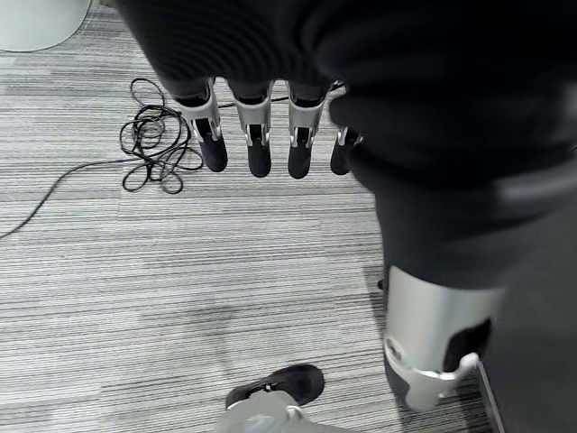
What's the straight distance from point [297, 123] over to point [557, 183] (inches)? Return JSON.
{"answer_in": 4.7}
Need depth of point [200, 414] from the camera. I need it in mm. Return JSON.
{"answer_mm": 503}
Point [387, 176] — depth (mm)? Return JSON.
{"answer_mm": 73}
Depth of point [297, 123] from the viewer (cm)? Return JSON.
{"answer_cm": 15.6}
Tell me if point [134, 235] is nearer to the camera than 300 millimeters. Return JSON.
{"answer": false}
